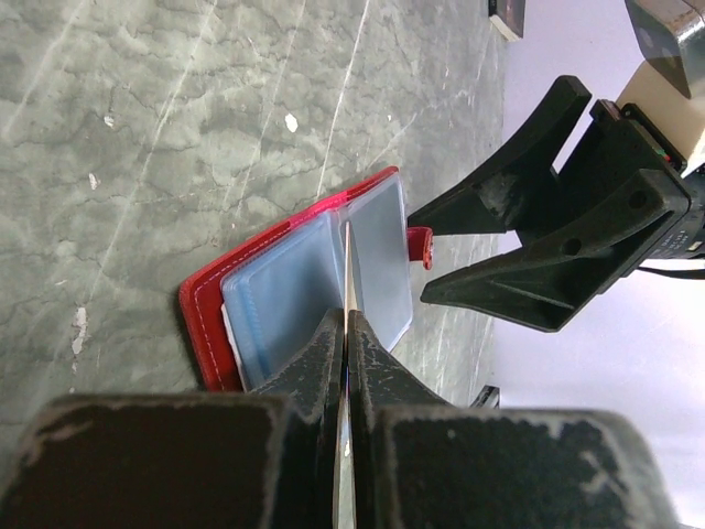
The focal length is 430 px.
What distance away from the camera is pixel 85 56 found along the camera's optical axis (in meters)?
0.098

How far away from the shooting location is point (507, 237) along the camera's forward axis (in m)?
0.608

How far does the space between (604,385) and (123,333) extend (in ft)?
2.081

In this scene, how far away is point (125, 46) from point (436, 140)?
256 mm

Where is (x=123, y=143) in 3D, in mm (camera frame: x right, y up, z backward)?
(-57, 31, -107)

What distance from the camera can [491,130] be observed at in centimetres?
51.7

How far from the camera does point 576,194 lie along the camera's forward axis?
0.775 feet

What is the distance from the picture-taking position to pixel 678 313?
53.5cm

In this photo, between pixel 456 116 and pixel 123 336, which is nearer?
pixel 123 336

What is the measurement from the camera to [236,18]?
138mm

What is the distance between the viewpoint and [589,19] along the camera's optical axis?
569mm

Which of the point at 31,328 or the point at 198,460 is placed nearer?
the point at 198,460

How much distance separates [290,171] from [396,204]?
0.081 metres

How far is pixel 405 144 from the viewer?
27.2 cm

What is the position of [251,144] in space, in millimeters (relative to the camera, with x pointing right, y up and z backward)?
(-34, 42, -148)

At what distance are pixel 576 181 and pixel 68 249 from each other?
0.781 ft

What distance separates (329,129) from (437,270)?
0.605 feet

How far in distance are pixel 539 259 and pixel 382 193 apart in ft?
0.274

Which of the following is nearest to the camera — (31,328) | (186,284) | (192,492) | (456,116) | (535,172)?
(192,492)

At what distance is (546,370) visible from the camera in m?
0.614

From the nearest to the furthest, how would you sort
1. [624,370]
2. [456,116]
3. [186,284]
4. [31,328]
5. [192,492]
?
[192,492]
[31,328]
[186,284]
[456,116]
[624,370]

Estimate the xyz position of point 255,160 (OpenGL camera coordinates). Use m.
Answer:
(-0.034, 0.037, -0.150)
